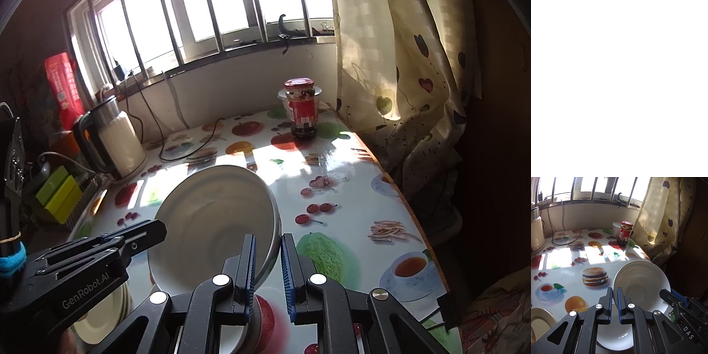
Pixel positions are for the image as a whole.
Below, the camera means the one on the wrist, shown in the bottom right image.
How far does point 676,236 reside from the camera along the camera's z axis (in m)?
0.465

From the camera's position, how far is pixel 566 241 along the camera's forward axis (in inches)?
15.27

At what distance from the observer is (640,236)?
599 millimetres

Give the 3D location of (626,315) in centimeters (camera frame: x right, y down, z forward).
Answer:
(0.7, 4.7, 6.8)

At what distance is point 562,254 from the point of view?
314mm

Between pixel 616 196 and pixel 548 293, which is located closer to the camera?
pixel 548 293

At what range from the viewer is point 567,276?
25.4cm

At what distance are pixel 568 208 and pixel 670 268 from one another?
1.122 metres

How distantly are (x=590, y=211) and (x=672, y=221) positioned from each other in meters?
0.573

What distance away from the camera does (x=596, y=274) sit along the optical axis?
29.6 cm

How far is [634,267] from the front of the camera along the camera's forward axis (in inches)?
6.34

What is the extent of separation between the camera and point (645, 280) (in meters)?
0.169

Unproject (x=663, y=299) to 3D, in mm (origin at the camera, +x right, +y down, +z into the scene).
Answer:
(80, 61, 127)

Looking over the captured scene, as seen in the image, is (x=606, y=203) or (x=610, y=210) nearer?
(x=606, y=203)

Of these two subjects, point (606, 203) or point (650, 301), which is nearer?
point (650, 301)

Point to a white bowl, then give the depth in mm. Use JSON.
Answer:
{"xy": [641, 286], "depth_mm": 167}

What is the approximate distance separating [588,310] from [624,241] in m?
0.440

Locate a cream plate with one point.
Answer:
[538,324]

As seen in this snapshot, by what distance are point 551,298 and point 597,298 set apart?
152mm
